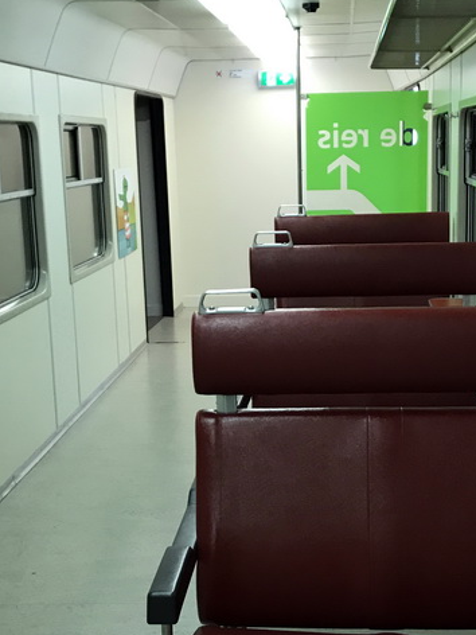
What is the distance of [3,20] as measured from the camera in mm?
5479

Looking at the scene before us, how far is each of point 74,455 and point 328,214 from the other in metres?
2.19

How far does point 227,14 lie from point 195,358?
4.14m

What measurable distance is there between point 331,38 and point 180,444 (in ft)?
15.0

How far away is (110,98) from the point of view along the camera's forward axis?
28.0ft

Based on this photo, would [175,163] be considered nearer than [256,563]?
No

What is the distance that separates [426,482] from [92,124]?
5.59 meters

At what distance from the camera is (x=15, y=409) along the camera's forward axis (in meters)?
5.79

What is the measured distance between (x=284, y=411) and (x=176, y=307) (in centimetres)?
870

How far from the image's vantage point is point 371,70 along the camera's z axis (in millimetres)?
11396

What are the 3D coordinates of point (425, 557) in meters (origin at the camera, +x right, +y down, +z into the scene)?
(0.52, 0.66, 2.86)

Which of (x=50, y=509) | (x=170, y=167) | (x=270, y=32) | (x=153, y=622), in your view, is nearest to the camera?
(x=153, y=622)

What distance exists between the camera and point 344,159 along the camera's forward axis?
23.7 ft

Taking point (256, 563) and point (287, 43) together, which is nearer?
point (256, 563)

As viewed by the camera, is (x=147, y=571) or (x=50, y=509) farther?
(x=50, y=509)

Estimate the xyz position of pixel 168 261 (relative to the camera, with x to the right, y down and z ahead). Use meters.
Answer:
(-0.73, -0.59, 11.28)

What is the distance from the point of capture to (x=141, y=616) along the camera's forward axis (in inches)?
160

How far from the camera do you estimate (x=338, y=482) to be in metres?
2.90

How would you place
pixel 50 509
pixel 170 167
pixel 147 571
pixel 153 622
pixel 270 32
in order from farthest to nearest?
pixel 170 167 > pixel 270 32 > pixel 50 509 > pixel 147 571 > pixel 153 622

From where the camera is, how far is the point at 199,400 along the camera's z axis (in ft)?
25.0

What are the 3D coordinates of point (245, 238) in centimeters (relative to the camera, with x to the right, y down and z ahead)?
(8, -85, 1156)

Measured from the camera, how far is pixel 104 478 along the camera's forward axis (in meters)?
5.81

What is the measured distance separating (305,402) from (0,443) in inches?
73.3
